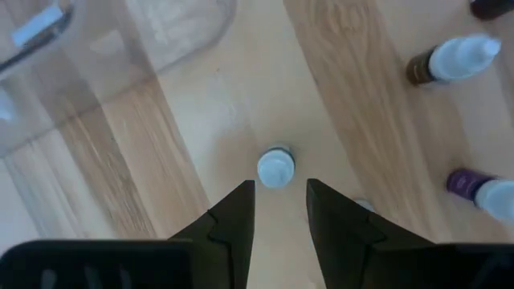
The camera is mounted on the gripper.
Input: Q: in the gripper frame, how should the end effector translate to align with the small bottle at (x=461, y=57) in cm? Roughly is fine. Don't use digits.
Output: seven centimetres to the right, then five centimetres up
